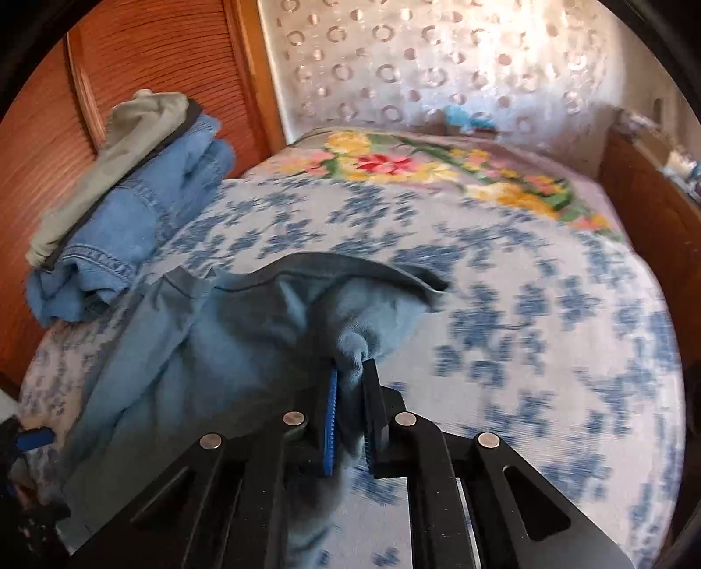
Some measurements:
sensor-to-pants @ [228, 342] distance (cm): 13
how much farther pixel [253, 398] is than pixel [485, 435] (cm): 5
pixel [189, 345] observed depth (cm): 13
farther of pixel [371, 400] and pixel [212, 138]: pixel [212, 138]
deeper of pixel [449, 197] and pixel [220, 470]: pixel [449, 197]
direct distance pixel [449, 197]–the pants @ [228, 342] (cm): 19
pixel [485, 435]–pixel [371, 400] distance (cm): 4
